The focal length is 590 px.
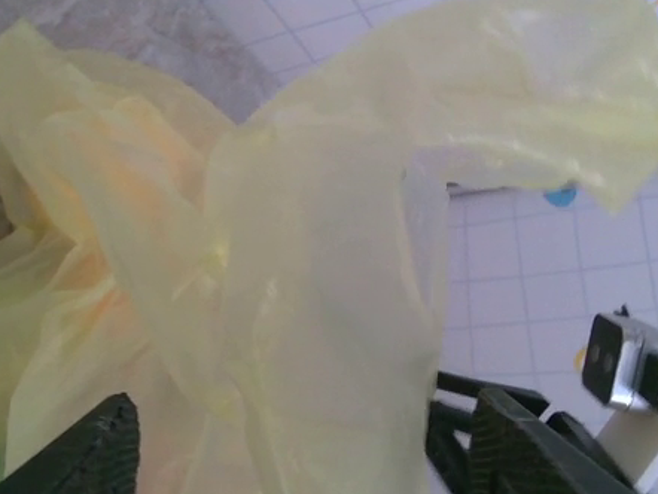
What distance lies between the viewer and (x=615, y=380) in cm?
29.2

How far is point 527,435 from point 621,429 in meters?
0.241

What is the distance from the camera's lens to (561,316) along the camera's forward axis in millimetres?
850

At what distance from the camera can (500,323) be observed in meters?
0.880

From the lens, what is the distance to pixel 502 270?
0.900m

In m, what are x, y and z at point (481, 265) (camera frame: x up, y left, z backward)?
(-0.028, -0.234, -0.914)

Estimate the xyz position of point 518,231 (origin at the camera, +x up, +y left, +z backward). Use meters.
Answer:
(0.025, -0.289, -0.905)

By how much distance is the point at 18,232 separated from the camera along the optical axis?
11.13 inches

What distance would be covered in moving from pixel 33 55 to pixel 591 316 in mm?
790

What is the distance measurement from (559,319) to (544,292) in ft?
0.141

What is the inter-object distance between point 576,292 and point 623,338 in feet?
1.962

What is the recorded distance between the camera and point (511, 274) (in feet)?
2.929

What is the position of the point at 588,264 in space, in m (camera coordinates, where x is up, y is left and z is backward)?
(-0.024, -0.371, -0.855)

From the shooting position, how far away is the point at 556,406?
82.3 cm

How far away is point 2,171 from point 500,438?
0.289 metres

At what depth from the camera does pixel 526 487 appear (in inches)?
3.41

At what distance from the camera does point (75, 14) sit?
0.366 m

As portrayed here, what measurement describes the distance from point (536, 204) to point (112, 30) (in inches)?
27.37
